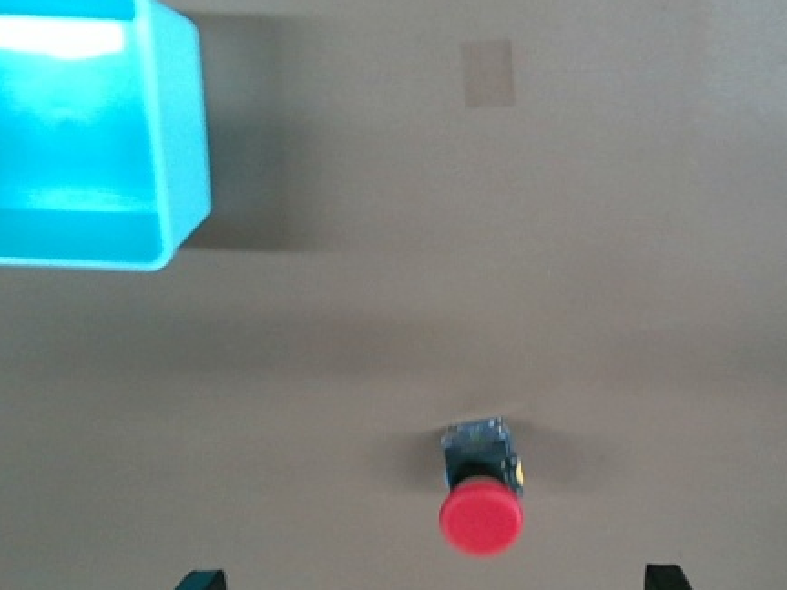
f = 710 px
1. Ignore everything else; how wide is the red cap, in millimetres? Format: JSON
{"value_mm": 37}
